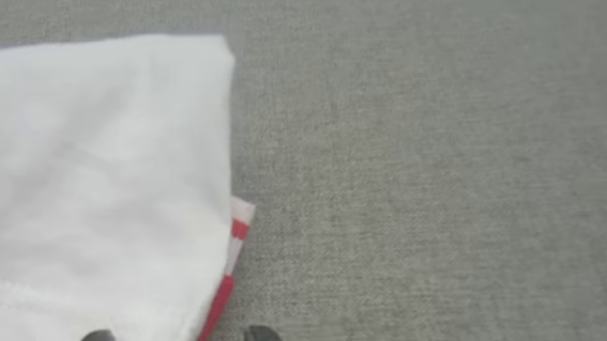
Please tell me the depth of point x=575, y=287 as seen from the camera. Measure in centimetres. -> 12.4cm
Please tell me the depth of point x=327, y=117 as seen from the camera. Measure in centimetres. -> 16.5cm
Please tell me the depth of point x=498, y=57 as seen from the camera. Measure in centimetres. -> 18.5cm
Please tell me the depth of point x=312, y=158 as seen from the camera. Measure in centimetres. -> 15.2cm
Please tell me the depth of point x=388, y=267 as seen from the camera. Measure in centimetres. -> 12.6cm
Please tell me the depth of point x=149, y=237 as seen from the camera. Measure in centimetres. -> 10.6cm
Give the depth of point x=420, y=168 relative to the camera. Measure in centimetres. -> 14.9cm
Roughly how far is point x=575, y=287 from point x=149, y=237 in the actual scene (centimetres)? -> 9.0cm
